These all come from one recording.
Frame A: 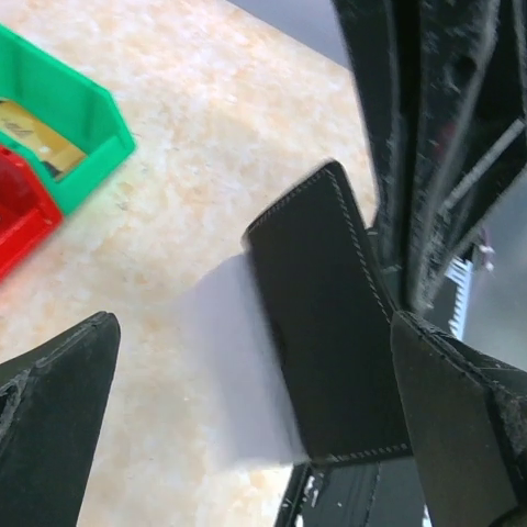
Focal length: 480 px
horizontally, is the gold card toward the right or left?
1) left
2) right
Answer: 1
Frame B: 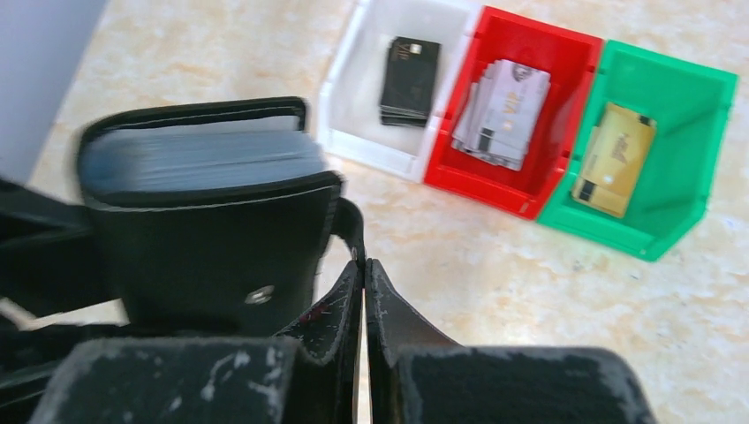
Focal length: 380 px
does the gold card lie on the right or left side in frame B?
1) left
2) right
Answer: 2
